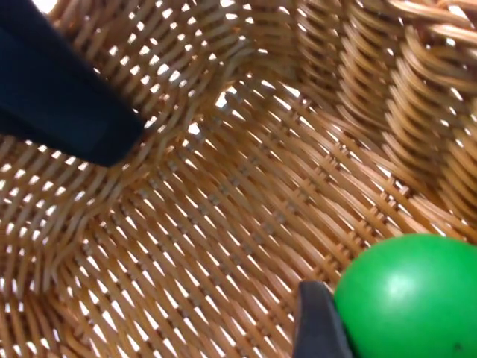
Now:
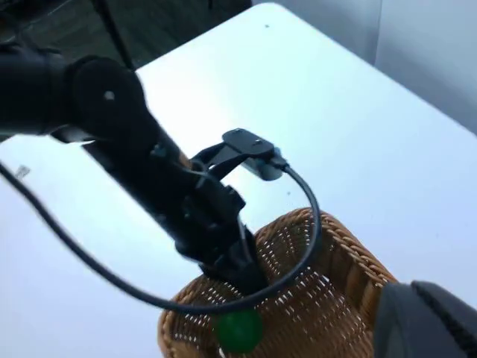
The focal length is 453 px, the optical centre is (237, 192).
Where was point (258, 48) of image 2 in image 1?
out of view
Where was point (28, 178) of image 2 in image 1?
out of view
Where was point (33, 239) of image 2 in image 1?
out of view
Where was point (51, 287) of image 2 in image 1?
out of view
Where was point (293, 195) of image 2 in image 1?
out of view
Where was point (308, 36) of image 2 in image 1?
out of view
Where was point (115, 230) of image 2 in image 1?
out of view
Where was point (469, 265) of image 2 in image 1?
out of view
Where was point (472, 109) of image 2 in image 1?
out of view
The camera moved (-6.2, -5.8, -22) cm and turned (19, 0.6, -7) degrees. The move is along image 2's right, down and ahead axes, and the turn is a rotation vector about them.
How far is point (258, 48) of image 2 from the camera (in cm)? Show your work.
In image 1: out of view, so can't triangulate
Depth by eye ≈ 79.3 cm
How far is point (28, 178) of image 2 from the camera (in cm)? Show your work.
In image 1: out of view, so can't triangulate
Depth by eye ≈ 68.9 cm
